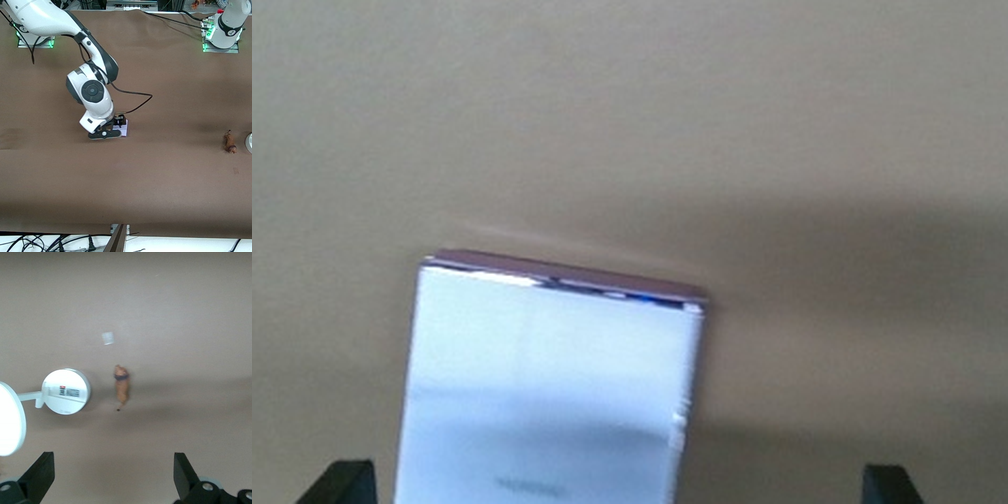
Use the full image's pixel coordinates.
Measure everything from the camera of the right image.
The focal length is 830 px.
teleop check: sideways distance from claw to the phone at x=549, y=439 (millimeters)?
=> 24 millimeters to the left, more or less.
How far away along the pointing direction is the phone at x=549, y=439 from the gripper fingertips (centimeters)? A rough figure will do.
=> 5 centimeters more.
